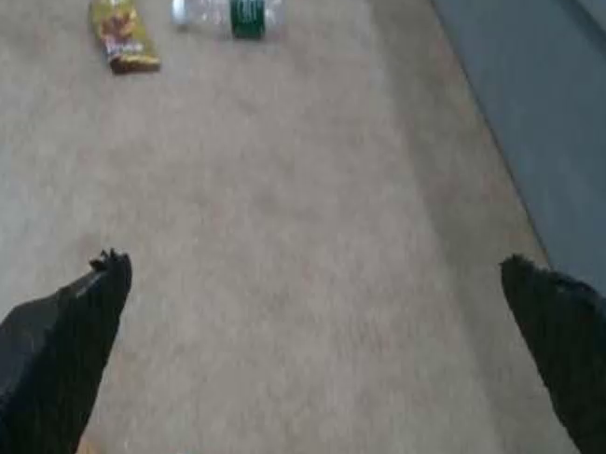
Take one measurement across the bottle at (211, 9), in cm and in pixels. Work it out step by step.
Actual size ≈ 17.3 cm
Edge pixels: (172, 9), (282, 9)
Size in pixels = 282 − 172 = 110 px
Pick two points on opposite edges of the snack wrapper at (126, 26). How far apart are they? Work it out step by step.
Actual size ≈ 7.4 cm
Edge pixels: (99, 39), (142, 20)
Size in pixels = √((142 − 99)² + (39 − 20)²) = 47 px
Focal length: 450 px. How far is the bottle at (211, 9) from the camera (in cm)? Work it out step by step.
Depth = focal length × actual size ÷ size in pixels = 450 × 17.3 ÷ 110 = 70.8 cm
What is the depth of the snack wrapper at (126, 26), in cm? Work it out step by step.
Depth = focal length × actual size ÷ size in pixels = 450 × 7.4 ÷ 47 = 70.9 cm
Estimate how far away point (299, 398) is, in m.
0.389
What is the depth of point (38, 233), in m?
0.467
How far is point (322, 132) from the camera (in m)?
0.602
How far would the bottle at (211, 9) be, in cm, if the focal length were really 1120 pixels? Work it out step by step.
Depth = focal length × actual size ÷ size in pixels = 1120 × 17.3 ÷ 110 = 176.1 cm
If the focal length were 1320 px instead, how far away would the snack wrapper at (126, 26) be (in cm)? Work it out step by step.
Depth = focal length × actual size ÷ size in pixels = 1320 × 7.4 ÷ 47 = 207.8 cm
